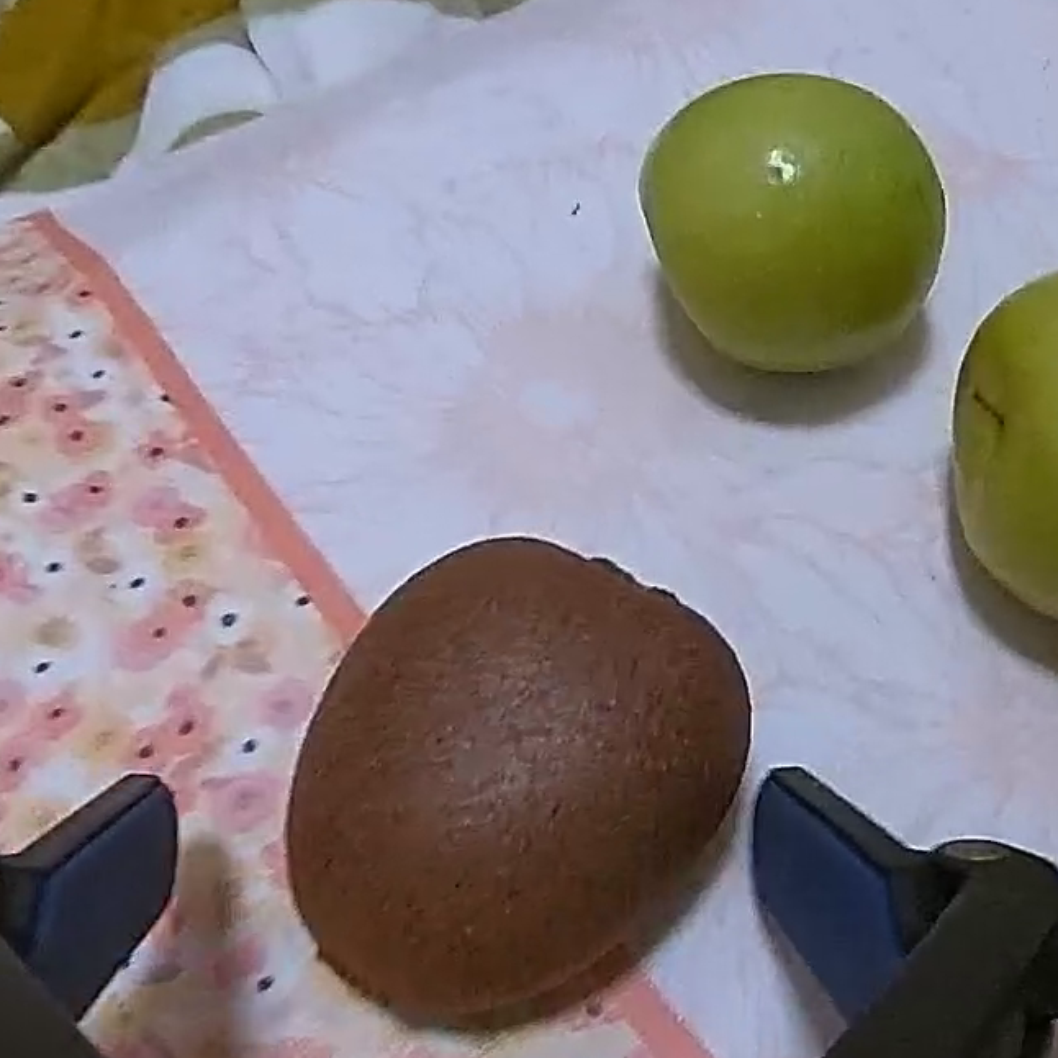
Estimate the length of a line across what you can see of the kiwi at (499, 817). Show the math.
Actual size ~ 6.3 cm
Edge pixels: (395, 1016), (627, 574)
Size in pixels = sqrt((627 - 395)**2 + (1016 - 574)**2) = 499 px
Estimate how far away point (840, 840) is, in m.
0.121
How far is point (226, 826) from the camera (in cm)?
17.7
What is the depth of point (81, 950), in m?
0.115
